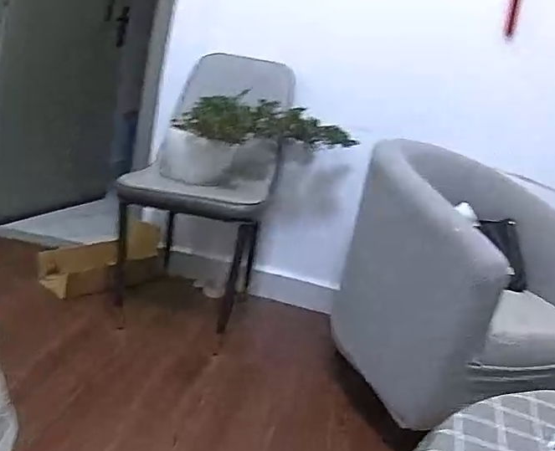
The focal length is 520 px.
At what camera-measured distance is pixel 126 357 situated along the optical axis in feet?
4.262

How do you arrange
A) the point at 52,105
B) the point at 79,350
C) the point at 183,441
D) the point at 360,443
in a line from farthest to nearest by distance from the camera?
1. the point at 52,105
2. the point at 79,350
3. the point at 360,443
4. the point at 183,441

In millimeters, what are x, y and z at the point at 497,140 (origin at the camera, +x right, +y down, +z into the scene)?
(722, -317, 1599)

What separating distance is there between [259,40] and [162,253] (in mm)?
821

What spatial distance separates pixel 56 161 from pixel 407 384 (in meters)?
2.074

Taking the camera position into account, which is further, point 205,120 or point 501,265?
point 205,120

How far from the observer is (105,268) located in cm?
164.6

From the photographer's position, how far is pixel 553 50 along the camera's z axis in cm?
149.9

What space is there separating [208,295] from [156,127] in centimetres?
63.7

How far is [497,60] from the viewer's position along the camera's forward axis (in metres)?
1.547

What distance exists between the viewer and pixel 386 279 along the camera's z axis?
46.68 inches

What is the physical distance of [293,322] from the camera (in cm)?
170.1

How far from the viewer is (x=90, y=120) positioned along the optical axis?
257.4cm

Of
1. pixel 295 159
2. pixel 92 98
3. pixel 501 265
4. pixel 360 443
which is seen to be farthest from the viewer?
pixel 92 98

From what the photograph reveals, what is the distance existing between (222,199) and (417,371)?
25.53 inches

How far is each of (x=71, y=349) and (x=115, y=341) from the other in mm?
132

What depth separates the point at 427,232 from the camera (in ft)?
3.463

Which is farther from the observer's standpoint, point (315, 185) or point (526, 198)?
point (315, 185)

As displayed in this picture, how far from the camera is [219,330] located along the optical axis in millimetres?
1400

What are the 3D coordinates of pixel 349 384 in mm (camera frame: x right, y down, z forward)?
(204, 438, 1377)

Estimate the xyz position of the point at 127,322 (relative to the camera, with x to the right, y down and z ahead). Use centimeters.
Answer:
(-45.2, 28.1, 148.5)

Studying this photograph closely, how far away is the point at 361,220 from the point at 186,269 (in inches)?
31.35

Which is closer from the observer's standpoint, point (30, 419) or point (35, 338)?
point (30, 419)
